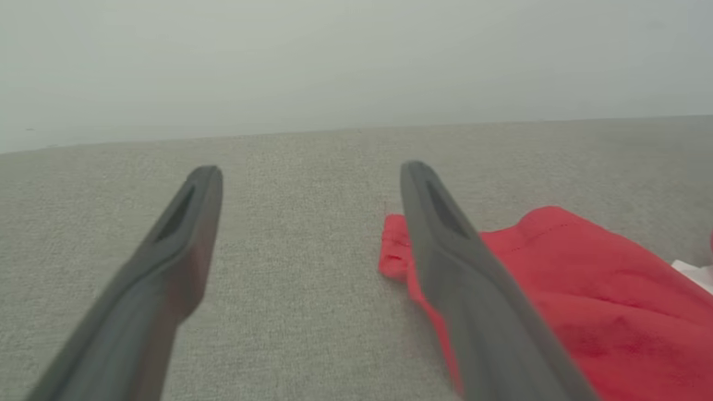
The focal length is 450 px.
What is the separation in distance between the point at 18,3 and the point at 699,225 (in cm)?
74.9

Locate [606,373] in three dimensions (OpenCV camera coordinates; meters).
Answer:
(0.119, 0.082, 0.232)

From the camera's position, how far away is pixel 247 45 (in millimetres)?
587

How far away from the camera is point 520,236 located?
1.006 feet

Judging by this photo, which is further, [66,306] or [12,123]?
[12,123]

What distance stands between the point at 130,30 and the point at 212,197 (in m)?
0.571

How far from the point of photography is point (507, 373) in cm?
6.5

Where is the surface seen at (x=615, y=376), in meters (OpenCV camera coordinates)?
(0.122, 0.083, 0.230)

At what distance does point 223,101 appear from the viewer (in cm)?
62.6

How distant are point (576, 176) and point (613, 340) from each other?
0.692ft

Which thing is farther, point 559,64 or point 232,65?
point 559,64

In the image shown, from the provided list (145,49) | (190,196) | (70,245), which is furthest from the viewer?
(145,49)

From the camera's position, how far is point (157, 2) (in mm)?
539

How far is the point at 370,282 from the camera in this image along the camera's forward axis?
298 millimetres

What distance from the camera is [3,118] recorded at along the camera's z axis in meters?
0.594

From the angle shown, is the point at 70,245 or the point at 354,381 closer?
the point at 354,381

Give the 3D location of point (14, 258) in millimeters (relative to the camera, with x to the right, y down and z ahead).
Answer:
(-239, 41, 308)

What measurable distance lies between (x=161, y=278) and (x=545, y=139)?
0.467m

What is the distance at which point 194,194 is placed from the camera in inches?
3.68

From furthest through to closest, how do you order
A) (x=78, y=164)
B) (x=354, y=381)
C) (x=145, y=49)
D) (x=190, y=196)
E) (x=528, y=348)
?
(x=145, y=49)
(x=78, y=164)
(x=354, y=381)
(x=190, y=196)
(x=528, y=348)

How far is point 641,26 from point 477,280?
0.767 metres

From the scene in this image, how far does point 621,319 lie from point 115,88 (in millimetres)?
620

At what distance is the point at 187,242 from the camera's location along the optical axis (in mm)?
82
